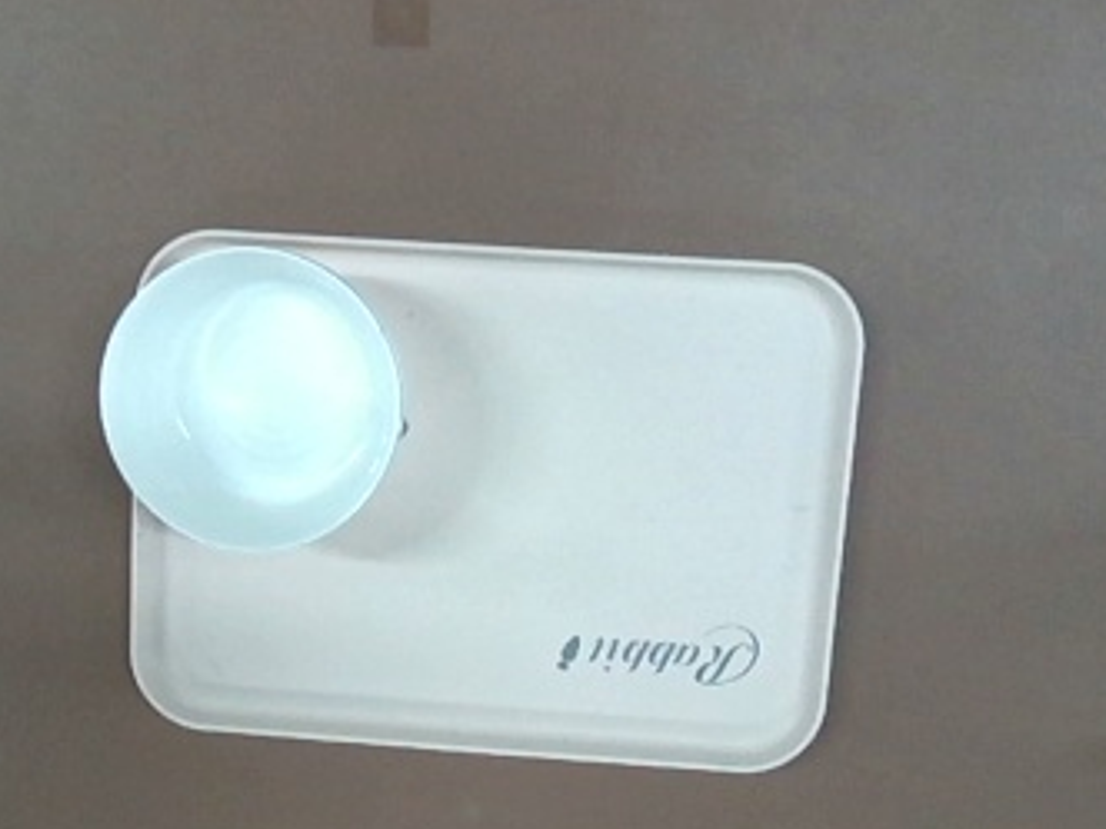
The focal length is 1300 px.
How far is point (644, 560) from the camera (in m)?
0.561
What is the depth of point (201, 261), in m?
0.508
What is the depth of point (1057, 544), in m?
0.549
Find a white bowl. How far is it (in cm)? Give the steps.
Pixel: (251, 417)
Edge pixels: (251, 248), (251, 547)
Span in the image = 547 - 248 = 299 px
Real span ~ 12.2 cm
Distance = focal length * real span / span in the image = 1300 * 12.2 / 299 = 53.0 cm
